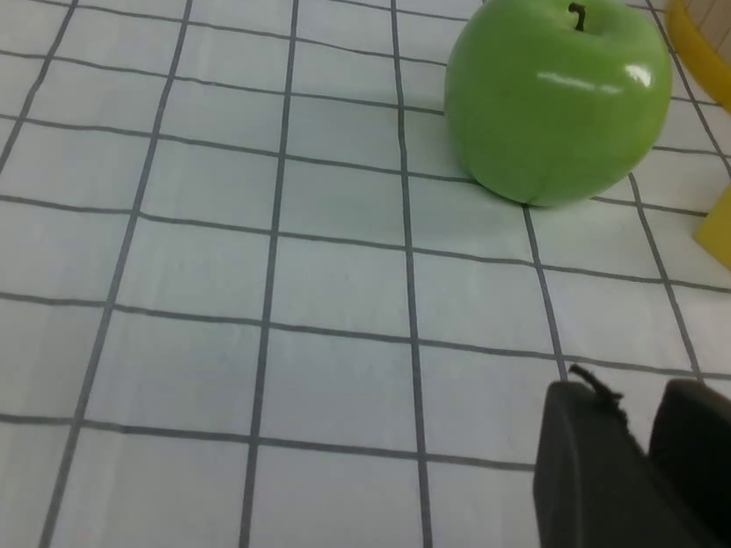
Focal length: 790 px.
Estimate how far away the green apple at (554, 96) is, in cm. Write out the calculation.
Actual size ≈ 7.7 cm
Edge pixels: (450, 56), (657, 136)
Apparent size = √((657 - 450)² + (136 - 56)²) = 222 px
Depth = focal length × actual size / apparent size = 790 × 7.7 / 222 = 27.4 cm
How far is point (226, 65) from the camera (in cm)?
33.9
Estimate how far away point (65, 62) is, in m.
0.32
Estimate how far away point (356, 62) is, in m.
0.36
